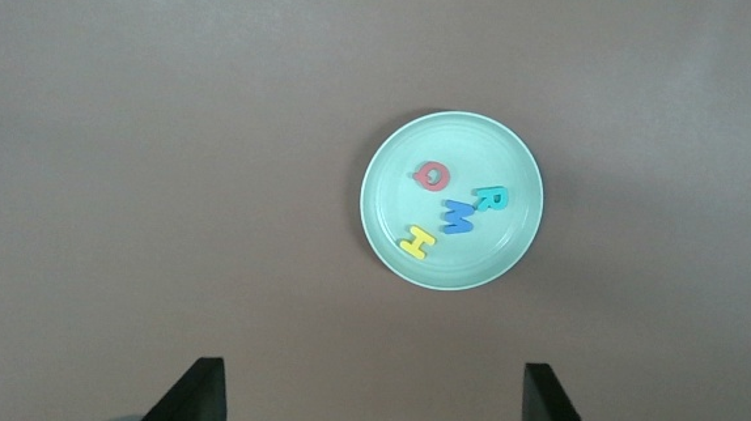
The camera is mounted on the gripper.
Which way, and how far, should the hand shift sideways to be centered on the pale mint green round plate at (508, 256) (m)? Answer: Just about 0.124 meters right.
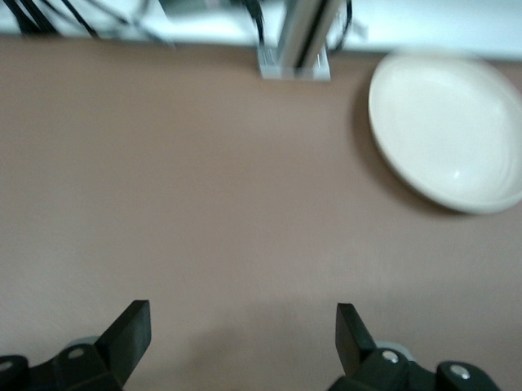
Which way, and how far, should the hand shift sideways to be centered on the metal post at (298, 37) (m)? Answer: Just about 0.044 meters right.
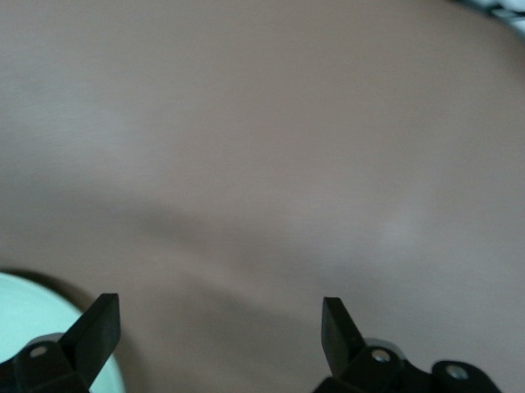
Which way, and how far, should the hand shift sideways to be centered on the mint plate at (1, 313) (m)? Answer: Just about 0.156 meters left.
